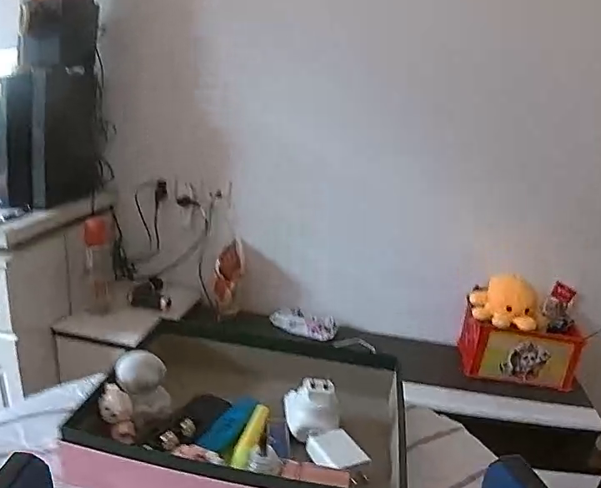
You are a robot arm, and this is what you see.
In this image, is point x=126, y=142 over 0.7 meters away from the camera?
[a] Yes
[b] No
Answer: [a]
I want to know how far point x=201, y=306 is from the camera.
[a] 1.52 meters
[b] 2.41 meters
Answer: [a]
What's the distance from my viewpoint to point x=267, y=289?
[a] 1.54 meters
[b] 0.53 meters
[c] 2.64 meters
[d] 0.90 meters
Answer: [a]
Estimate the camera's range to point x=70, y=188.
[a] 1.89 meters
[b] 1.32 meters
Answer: [b]
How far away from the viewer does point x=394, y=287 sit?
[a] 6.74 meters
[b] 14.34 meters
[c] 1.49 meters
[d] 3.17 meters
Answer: [c]
